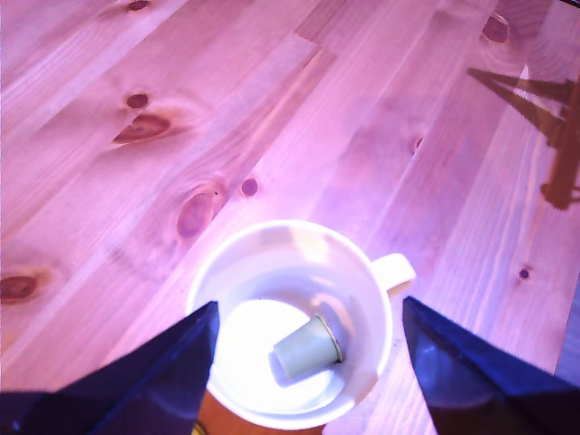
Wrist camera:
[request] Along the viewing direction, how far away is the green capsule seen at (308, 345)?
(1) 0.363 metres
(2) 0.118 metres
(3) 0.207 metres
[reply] 3
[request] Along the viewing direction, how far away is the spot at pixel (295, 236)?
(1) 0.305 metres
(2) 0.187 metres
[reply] 2
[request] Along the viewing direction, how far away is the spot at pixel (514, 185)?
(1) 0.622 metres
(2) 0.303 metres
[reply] 2
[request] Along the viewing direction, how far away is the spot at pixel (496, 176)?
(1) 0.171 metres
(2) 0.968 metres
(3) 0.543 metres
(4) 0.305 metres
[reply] 4
